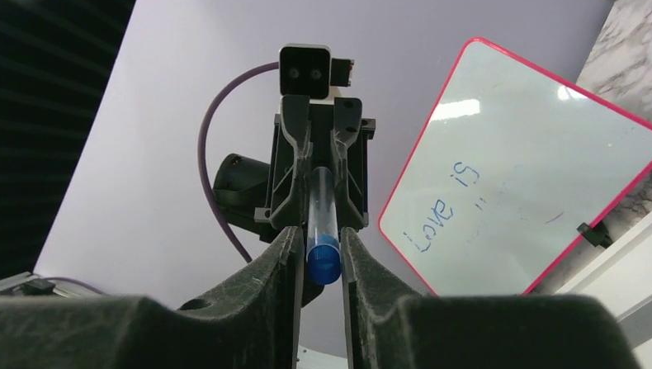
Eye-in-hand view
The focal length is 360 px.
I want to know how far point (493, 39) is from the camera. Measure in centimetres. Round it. approx. 74 centimetres
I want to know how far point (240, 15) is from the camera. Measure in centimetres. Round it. approx. 77 centimetres
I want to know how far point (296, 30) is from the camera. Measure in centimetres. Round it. approx. 76 centimetres
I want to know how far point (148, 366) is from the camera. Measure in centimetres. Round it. approx. 3 centimetres
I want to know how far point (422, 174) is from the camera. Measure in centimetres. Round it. approx. 65 centimetres
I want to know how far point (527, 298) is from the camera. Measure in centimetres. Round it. approx. 3 centimetres
